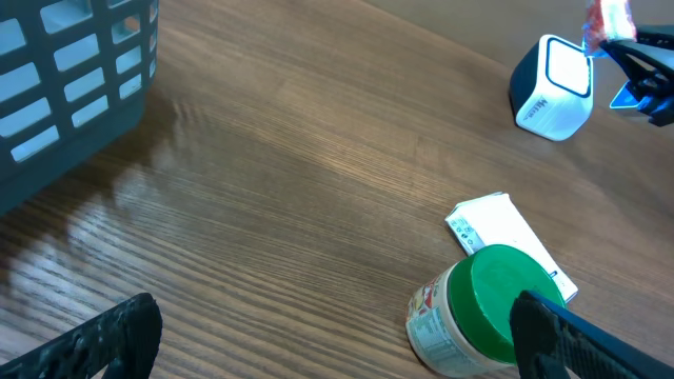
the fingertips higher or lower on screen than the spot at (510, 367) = higher
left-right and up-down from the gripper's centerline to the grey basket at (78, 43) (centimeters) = left: 13 and up: 6
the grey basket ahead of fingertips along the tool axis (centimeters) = 12
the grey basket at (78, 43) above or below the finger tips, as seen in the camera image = above
